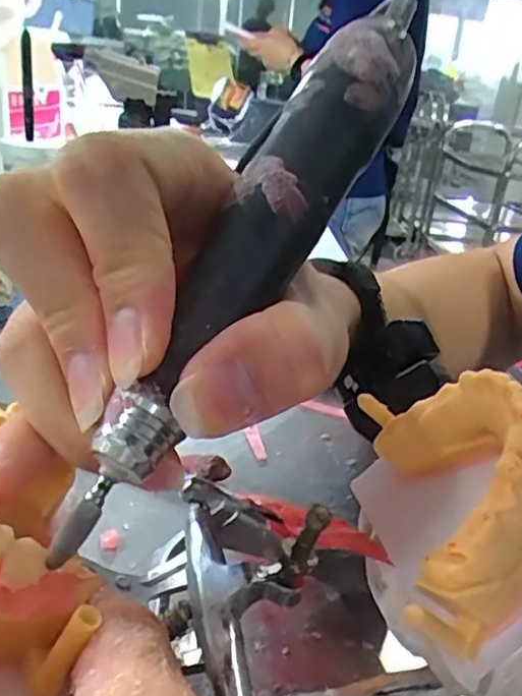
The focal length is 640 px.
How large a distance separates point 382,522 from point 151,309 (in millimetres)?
103

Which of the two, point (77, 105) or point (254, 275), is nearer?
point (254, 275)

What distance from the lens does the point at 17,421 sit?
136 mm

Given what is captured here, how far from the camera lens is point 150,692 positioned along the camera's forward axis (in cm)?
9.5

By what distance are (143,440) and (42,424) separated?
0.026 metres

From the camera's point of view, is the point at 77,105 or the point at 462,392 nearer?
the point at 462,392

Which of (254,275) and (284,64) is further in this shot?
(284,64)

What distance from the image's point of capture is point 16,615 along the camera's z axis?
0.384ft

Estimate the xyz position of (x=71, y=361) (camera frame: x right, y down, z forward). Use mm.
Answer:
(-39, 3, 134)

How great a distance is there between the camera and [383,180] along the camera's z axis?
1.480 m

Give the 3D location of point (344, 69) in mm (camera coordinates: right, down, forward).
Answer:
(22, -73, 169)

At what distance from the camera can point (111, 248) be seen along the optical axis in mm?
126

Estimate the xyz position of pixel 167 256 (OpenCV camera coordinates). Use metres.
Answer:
(-0.019, -0.018, 0.130)

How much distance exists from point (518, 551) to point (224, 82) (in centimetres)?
158.5

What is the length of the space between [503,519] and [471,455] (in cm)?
3.5

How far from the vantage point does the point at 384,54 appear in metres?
0.171

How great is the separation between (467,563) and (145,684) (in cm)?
7.3

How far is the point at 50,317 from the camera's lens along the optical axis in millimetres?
134

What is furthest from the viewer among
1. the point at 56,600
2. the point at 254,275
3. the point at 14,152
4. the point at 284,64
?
the point at 284,64

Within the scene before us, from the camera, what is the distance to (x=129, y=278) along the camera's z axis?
127 millimetres

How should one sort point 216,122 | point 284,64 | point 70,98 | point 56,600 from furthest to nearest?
1. point 216,122
2. point 284,64
3. point 70,98
4. point 56,600

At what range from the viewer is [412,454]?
18.0 centimetres

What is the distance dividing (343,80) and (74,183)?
8.2 centimetres
